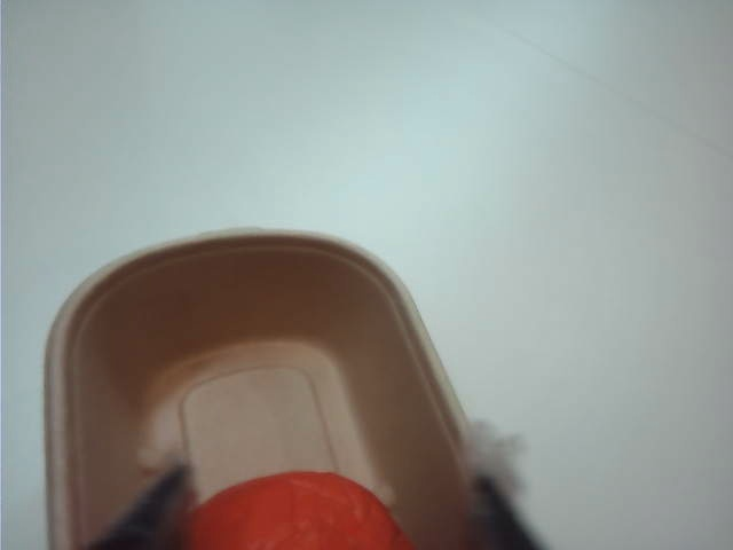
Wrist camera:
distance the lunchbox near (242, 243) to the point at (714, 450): 224 millimetres
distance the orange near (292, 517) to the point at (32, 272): 168 millimetres
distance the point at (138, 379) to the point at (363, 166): 174 millimetres
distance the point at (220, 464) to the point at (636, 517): 161 millimetres
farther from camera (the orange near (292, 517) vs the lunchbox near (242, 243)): the lunchbox
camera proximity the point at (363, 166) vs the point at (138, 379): the point at (138, 379)
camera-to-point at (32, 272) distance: 214 millimetres
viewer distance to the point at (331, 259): 197 millimetres
